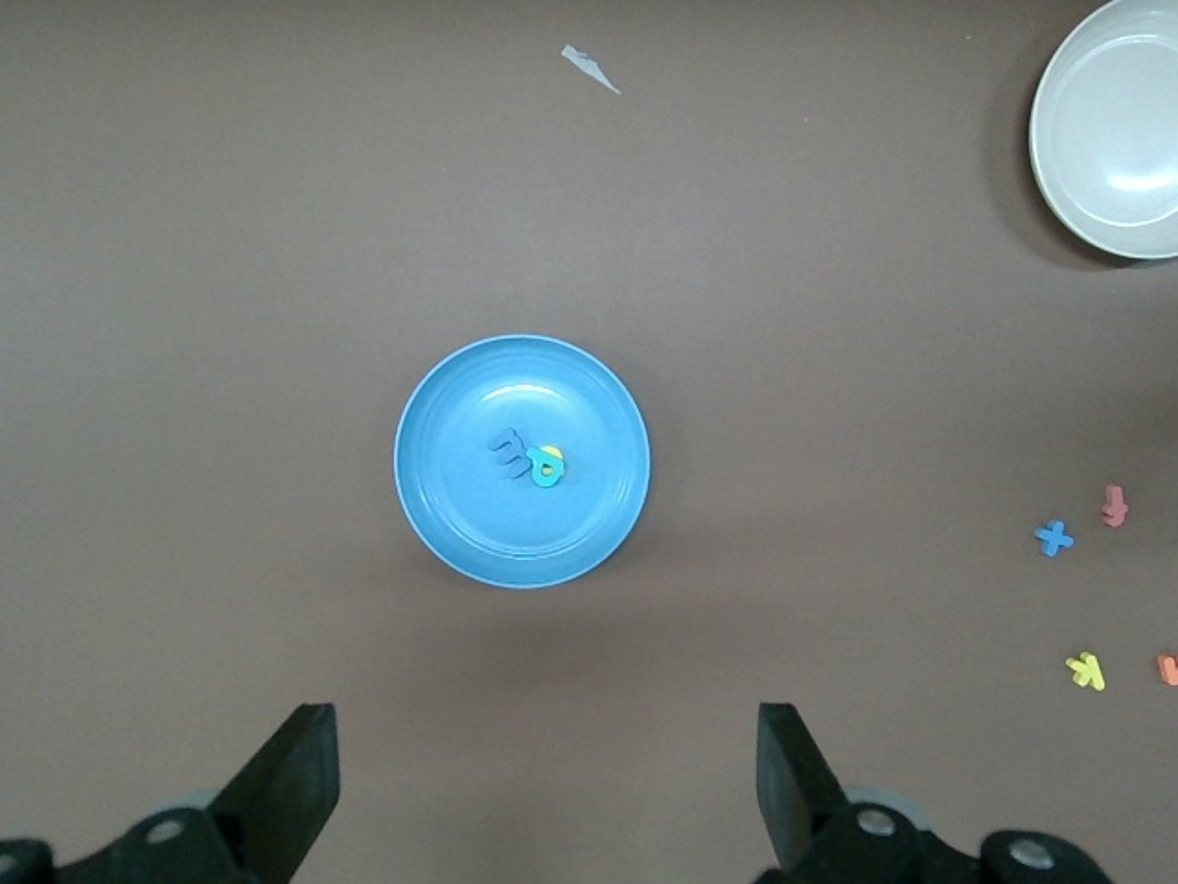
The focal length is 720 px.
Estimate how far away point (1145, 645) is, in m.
0.604
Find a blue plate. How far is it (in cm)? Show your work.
Location: (521, 452)
Edge pixels: (431, 371), (612, 552)
Size in pixels = √((612 - 431)² + (552 - 371)²) = 256 px
Real size ≈ 19.8 cm
Distance = focal length × real size / size in pixels = 720 × 19.8 / 256 = 55.7 cm
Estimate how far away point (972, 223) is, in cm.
56.6
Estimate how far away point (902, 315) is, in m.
0.572
